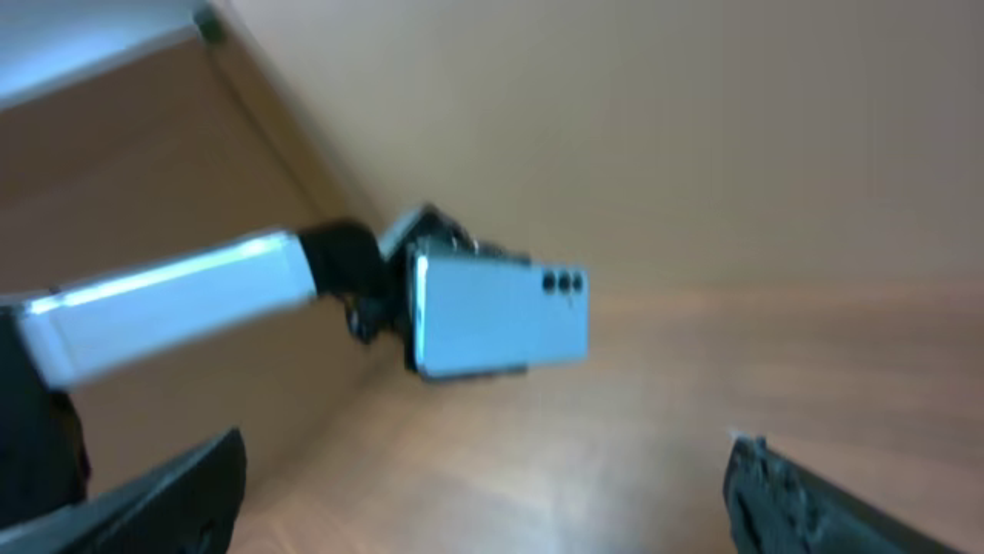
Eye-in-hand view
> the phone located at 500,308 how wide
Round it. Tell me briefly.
About 7 cm, judging by the image.
